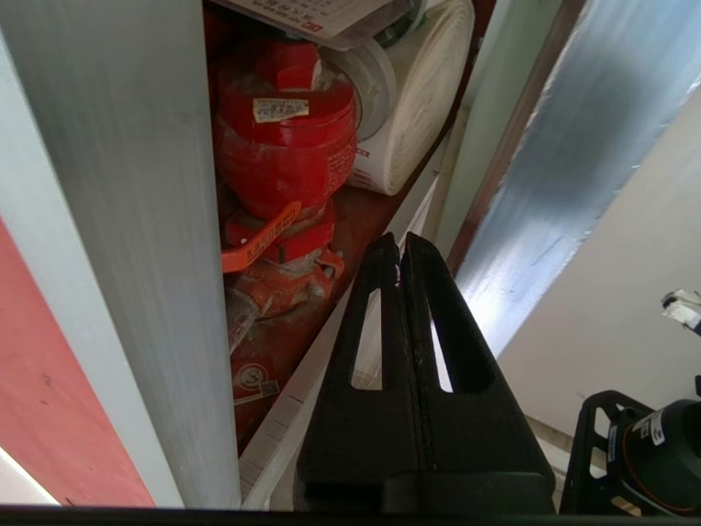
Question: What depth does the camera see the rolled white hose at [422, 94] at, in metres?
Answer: 0.538 m

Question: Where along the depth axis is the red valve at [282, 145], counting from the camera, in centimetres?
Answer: 33.0 cm

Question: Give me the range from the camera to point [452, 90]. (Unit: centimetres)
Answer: 66.7 cm

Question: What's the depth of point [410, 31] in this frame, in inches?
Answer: 19.5 in

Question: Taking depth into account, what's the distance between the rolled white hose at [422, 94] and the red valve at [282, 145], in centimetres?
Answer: 26.8 cm

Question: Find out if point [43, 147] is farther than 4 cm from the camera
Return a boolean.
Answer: True

